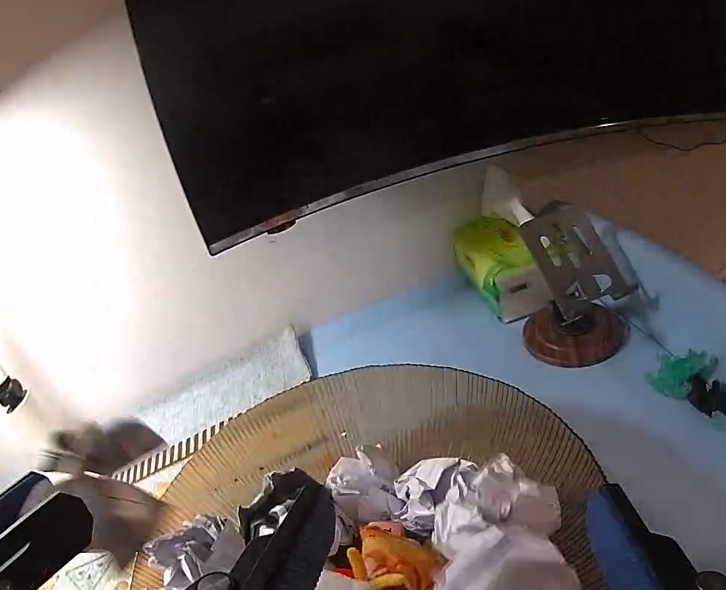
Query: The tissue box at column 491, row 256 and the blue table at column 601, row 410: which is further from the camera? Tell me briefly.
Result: The tissue box is further.
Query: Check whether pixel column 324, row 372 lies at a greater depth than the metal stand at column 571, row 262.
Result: yes
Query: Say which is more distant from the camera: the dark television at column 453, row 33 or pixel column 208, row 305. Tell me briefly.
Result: The farther one is pixel column 208, row 305.
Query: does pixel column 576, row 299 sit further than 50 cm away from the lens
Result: no
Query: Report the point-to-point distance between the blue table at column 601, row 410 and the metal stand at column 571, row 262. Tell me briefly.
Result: Around 12.2 cm, point to point.
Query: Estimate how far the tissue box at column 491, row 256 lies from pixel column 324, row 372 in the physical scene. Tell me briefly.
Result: The distance is about 19.9 cm.
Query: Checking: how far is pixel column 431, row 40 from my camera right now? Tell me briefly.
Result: I'd estimate 32.5 cm.
